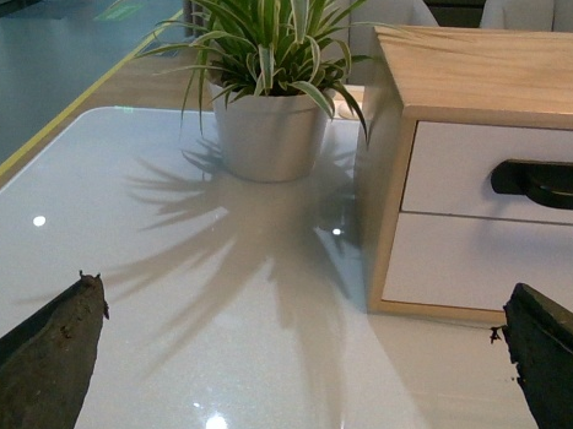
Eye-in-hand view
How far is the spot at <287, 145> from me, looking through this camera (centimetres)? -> 63.3 centimetres.
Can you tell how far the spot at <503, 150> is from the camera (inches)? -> Roughly 14.5 inches from the viewpoint.
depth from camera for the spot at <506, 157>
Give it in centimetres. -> Approximately 37.2 centimetres.
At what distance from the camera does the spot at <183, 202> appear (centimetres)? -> 62.4 centimetres from the camera.
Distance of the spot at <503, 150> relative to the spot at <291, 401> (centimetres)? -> I'd say 25.2 centimetres.
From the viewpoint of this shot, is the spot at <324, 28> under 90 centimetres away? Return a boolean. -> true
